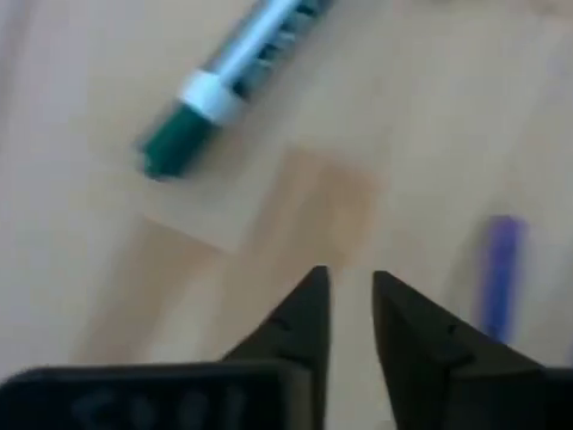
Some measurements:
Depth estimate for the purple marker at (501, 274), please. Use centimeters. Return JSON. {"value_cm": 16}
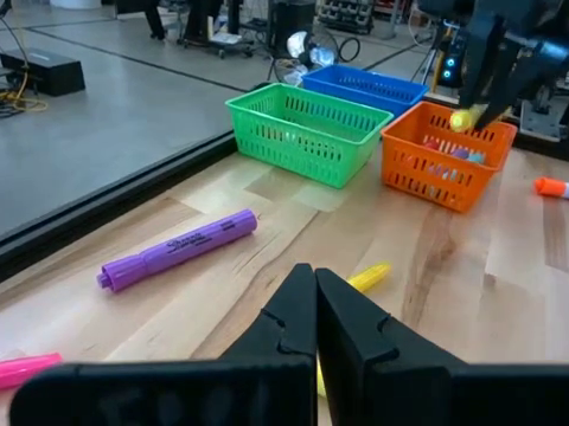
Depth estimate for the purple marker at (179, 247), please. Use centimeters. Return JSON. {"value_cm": 27}
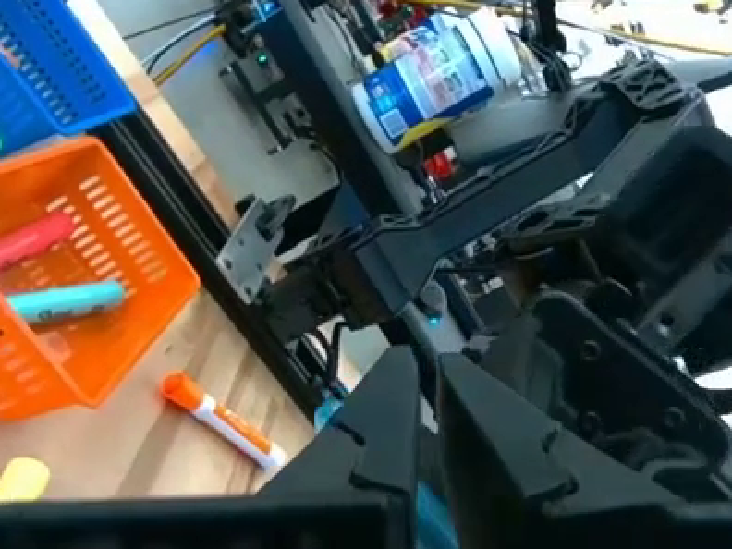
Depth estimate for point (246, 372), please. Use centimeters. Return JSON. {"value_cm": 51}
